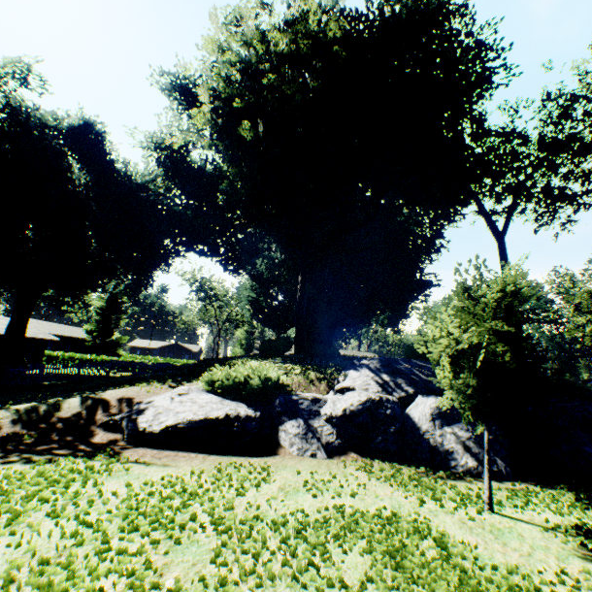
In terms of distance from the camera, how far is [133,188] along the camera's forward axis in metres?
31.6

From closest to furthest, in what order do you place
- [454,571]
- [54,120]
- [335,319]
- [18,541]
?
[18,541] → [454,571] → [54,120] → [335,319]

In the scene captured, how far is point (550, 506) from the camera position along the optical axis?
667 cm

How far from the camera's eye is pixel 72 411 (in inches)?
368

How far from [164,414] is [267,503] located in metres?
4.64

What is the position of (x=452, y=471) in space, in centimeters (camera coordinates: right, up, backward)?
(420, -468, -839)

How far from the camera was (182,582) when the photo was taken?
3.39m

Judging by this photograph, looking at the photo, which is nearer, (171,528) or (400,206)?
(171,528)

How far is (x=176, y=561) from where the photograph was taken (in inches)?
147

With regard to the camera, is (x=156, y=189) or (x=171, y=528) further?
(x=156, y=189)

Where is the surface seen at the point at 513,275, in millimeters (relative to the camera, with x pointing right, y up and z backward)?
(4491, 433, -6391)

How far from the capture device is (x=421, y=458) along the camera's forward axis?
877 centimetres

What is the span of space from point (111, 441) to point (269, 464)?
4.21 metres

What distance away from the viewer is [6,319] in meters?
40.3

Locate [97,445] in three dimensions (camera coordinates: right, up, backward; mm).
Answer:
(-4868, -3676, -7683)

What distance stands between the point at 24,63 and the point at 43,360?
3428 cm

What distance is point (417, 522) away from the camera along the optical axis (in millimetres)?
5280

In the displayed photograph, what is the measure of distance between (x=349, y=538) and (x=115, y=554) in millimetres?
3056

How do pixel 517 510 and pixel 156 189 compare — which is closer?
pixel 517 510

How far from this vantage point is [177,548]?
13.0 ft

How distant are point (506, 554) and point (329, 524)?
2.57 m

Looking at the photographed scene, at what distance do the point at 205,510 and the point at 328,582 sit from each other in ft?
7.43

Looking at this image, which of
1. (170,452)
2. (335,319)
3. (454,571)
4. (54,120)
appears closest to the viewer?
(454,571)
